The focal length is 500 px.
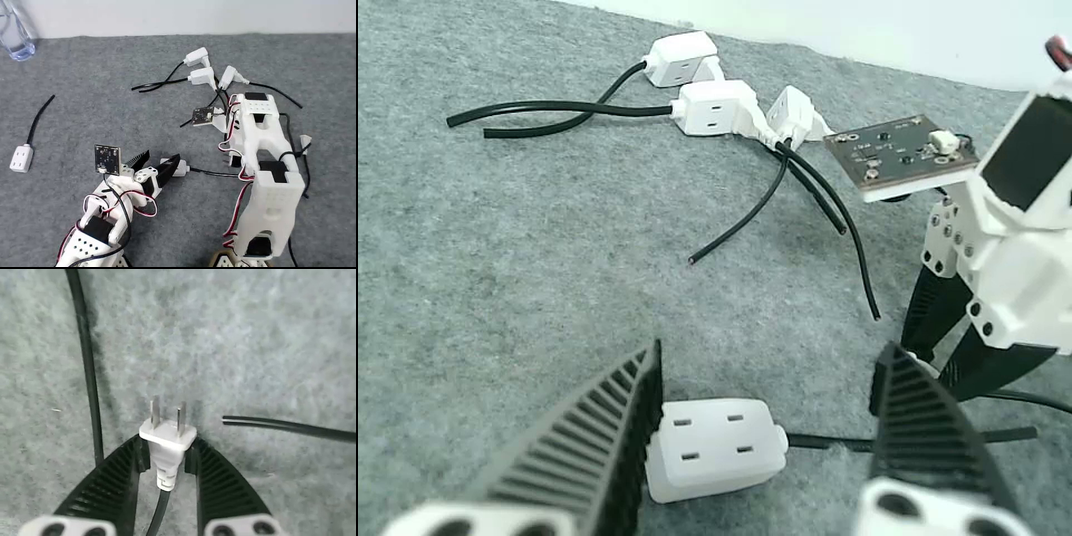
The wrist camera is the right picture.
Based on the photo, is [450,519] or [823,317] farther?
[823,317]

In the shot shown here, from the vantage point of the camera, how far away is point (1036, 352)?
19.8 cm

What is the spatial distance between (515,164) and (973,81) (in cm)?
52.2

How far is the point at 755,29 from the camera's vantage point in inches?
17.38

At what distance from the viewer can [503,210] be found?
0.764 feet

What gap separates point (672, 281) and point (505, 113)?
0.130 meters

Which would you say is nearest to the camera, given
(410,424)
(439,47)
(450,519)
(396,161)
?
(450,519)

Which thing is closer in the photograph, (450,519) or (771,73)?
(450,519)

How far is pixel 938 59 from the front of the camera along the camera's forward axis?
0.524m

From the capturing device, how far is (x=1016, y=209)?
18.0 cm

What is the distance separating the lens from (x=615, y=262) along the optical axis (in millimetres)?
236

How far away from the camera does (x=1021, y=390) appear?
277 mm

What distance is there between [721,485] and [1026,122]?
169 mm

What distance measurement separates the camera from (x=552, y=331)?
20.3cm

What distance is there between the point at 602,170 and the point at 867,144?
0.489ft

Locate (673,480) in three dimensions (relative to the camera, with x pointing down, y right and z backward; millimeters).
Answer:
(69, -13, -164)

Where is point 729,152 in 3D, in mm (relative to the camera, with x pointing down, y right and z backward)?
(-76, 12, -326)

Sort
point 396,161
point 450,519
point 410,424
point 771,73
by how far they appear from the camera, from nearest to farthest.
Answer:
point 450,519 < point 410,424 < point 396,161 < point 771,73

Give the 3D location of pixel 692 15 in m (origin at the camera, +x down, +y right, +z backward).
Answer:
(-0.208, -0.016, -0.416)

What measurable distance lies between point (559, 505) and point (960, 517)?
5.9 centimetres

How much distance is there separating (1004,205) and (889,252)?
133 millimetres

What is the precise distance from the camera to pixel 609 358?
0.204 metres

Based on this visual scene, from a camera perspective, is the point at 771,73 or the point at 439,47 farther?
the point at 771,73
